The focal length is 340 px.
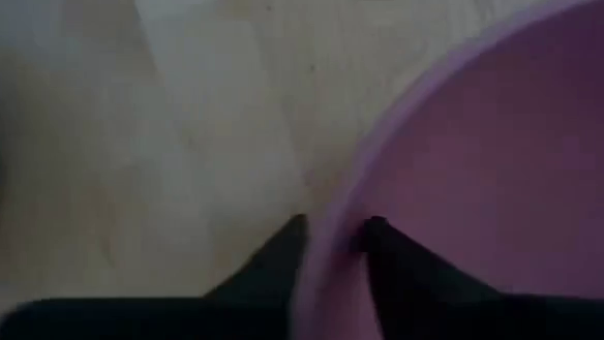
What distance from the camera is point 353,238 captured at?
101 millimetres

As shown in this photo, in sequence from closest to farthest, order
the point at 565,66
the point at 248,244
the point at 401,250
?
1. the point at 401,250
2. the point at 565,66
3. the point at 248,244

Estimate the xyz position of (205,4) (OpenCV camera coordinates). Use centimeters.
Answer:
(-4.0, -6.8, 13.8)

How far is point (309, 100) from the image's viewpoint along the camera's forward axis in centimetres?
13.3

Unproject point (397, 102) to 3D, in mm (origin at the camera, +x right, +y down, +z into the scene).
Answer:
(34, -24, 120)

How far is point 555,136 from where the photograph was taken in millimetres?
107

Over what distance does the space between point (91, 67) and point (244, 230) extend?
0.308ft

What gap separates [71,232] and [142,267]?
0.109ft

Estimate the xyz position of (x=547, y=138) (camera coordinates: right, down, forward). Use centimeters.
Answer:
(7.9, -1.0, 10.7)

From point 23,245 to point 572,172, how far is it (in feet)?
0.68

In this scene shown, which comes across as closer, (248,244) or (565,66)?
(565,66)

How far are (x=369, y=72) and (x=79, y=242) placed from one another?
0.14 m

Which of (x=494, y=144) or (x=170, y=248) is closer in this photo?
(x=494, y=144)

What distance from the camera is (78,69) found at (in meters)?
0.14

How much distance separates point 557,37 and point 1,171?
0.21 metres

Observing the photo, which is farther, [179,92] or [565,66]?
[179,92]

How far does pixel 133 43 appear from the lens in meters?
0.14

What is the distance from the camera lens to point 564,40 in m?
0.10

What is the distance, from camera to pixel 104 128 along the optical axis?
0.449 feet

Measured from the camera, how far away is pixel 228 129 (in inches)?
5.26

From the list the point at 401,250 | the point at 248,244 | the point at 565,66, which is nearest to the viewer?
the point at 401,250

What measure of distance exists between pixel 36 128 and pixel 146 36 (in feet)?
0.20

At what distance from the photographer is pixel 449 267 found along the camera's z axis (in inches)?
2.74
